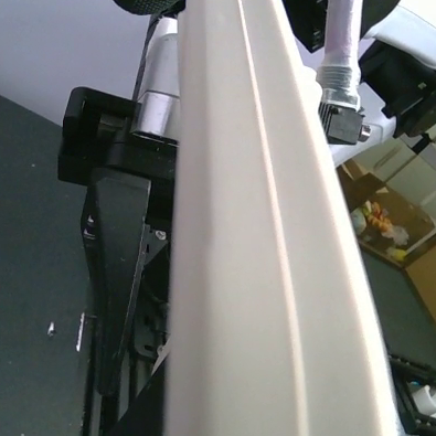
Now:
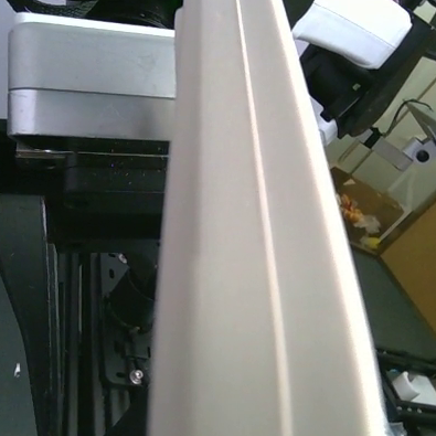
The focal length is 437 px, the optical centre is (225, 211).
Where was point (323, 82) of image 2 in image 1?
[388, 79]
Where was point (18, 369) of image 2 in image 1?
[52, 327]
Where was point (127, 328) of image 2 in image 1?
[158, 303]
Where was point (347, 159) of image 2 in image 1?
[383, 166]
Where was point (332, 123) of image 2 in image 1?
[393, 120]
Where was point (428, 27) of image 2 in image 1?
out of view
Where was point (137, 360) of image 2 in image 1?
[165, 335]
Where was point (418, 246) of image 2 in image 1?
out of view
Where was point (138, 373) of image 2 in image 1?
[165, 349]
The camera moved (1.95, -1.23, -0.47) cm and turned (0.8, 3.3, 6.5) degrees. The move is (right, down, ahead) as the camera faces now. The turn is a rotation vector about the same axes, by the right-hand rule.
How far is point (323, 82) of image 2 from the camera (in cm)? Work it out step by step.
In image 1: (388, 79)
Lens distortion: small
With the camera's turn undone = (388, 79) rotated by (-0.8, -3.3, -6.5) degrees = (344, 72)
Disparity in x = 344 - 323 = 21 px
Pixels from centre = 344 - 225 = 119 px
Depth = (focal length * move right - pixels from centre * move ahead) / disparity = (437 * 1.95 - 119 * (-0.47)) / 21 = (852.15 - (-55.93)) / 21 = 908.08 / 21 = 43.2 cm
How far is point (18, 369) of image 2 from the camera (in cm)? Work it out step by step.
In image 1: (52, 327)
Lens distortion: small
With the camera's turn undone = (52, 327) rotated by (-0.8, -3.3, -6.5) degrees = (37, 357)
Disparity in x = 37 - 18 = 19 px
Pixels from centre = 37 - 225 = -188 px
Depth = (focal length * move right - pixels from centre * move ahead) / disparity = (437 * 1.95 - (-188) * (-0.47)) / 19 = (852.15 - 88.36) / 19 = 763.79 / 19 = 40.2 cm
